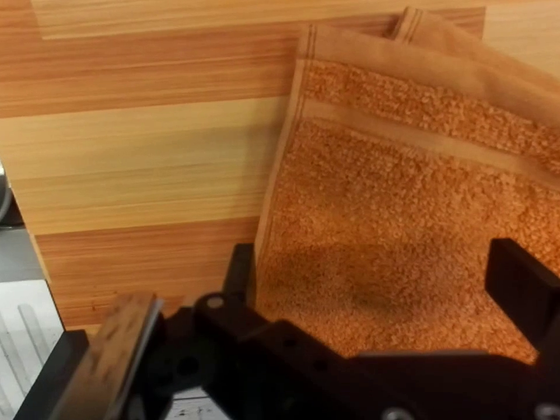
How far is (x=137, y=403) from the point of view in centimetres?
8.8

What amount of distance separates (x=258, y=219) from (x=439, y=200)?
0.09 meters

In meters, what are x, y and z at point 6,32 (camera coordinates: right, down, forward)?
(-0.113, -0.074, 0.184)

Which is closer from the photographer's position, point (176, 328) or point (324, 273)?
point (176, 328)

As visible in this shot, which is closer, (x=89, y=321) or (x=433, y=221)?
(x=433, y=221)

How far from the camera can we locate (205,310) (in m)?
0.11

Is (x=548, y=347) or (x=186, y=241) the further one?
(x=186, y=241)

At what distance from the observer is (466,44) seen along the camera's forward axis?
0.603ft

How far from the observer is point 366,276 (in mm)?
215

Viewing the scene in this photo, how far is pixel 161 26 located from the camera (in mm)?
180

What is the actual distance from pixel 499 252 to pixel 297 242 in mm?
92

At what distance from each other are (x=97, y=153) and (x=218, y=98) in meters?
0.06

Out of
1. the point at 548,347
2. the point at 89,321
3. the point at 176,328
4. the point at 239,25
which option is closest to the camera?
the point at 548,347

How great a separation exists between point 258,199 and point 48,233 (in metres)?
0.11

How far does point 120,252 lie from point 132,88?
0.09 m

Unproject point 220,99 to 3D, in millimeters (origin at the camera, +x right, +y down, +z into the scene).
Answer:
(-26, -49, 193)

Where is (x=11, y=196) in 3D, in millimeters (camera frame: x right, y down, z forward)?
(-166, -8, 274)

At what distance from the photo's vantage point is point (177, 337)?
111 mm

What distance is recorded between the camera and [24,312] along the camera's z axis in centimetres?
24.7

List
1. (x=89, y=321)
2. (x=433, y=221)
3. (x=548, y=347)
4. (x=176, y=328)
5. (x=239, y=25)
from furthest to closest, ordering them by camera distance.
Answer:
(x=89, y=321) → (x=433, y=221) → (x=239, y=25) → (x=176, y=328) → (x=548, y=347)

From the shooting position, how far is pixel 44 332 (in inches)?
9.97

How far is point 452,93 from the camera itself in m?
0.18
